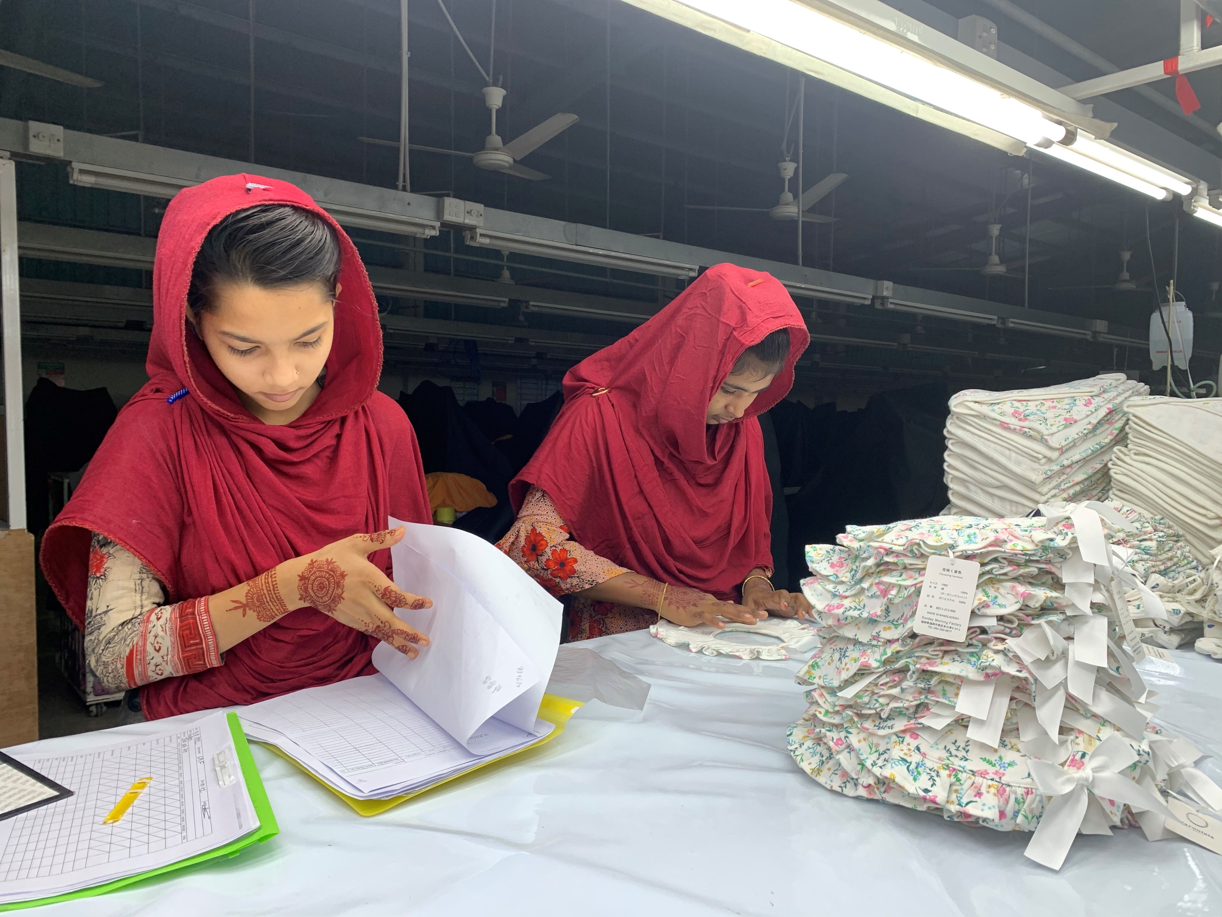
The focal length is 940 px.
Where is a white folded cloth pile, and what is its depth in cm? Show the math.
Pixel: (1034, 444)
Opposite edges: (946, 476), (1149, 390)
Size in pixels = √((1149 - 946)² + (476 - 390)²) = 220 px
Physical size ≈ 34.1 cm
Depth = focal length · physical size / size in pixels = 940 · 34.1 / 220 = 145.7 cm
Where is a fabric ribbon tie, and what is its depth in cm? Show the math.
Pixel: (1079, 796)
Opposite edges: (1024, 852), (1135, 754)
Size in pixels = √((1135 - 1024)² + (852 - 754)²) = 148 px
Physical size ≈ 10.5 cm
Depth = focal length · physical size / size in pixels = 940 · 10.5 / 148 = 66.7 cm
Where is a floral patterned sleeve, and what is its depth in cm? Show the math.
Pixel: (141, 624)
Opposite edges: (89, 549), (188, 674)
Size in pixels = √((188 - 89)² + (674 - 549)²) = 159 px
Physical size ≈ 14.9 cm
Depth = focal length · physical size / size in pixels = 940 · 14.9 / 159 = 88.1 cm
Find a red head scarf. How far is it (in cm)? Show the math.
Pixel: (243, 472)
Opposite edges: (225, 703), (265, 179)
Size in pixels = √((265 - 225)² + (703 - 179)²) = 526 px
Physical size ≈ 53.4 cm
Depth = focal length · physical size / size in pixels = 940 · 53.4 / 526 = 95.4 cm
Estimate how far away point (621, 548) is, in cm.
136.4
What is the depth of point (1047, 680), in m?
0.69
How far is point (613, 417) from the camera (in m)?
1.39
